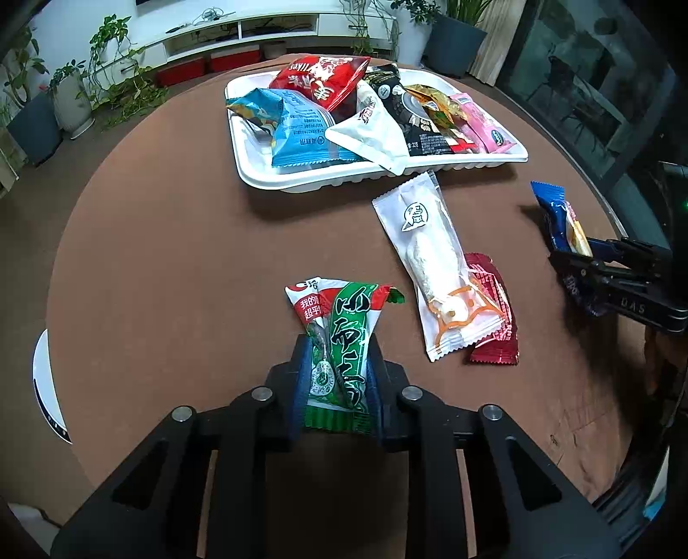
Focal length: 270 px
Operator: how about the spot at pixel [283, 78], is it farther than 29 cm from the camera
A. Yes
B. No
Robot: B.
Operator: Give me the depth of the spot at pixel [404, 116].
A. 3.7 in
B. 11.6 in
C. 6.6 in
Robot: C.
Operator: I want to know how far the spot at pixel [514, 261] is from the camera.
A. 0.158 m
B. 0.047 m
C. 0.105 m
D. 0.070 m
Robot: A.
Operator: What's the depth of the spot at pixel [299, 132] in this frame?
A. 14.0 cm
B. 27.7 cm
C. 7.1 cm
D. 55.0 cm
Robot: A.
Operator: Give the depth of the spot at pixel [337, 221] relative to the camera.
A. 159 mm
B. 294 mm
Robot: A.
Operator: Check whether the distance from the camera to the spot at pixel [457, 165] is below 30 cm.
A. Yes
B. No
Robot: A.
